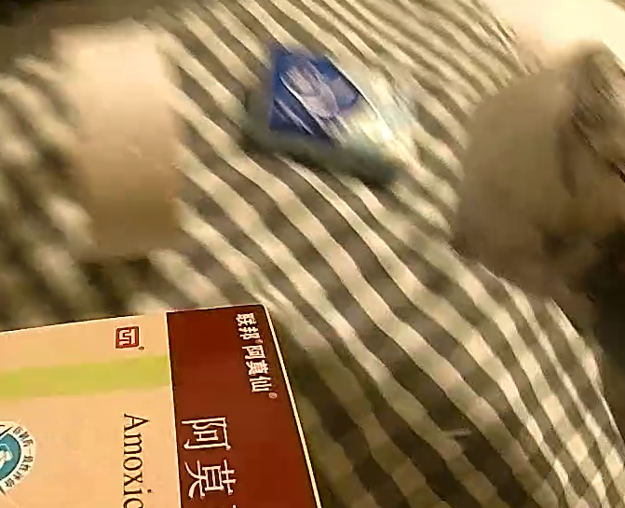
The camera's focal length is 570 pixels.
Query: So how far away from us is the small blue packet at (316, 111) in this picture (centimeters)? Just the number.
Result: 23.6
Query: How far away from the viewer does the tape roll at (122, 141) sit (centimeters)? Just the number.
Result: 14.7
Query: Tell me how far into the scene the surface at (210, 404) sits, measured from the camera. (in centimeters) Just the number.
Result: 11.2
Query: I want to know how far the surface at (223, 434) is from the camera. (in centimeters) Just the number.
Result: 10.5
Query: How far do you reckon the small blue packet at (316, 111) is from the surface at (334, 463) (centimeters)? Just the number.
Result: 13.8
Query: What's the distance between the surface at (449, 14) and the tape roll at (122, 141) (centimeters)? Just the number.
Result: 27.5
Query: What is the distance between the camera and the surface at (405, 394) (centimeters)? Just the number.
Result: 19.3
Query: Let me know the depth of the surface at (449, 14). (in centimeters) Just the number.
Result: 34.5
